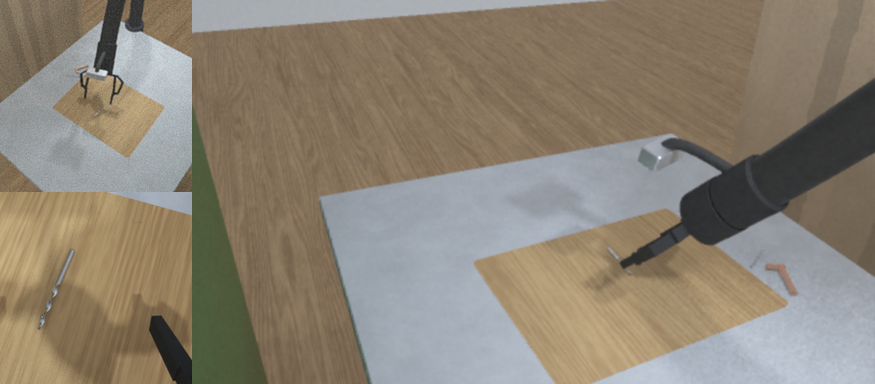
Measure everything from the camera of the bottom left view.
to point at the drill bit at [56, 286] how must the gripper move in left right and up down
Answer: Translate 1.2 cm to the left and 0.5 cm up.
Looking at this photo, what's the depth of the drill bit at [56, 286]?
Answer: About 16.4 cm from the camera.
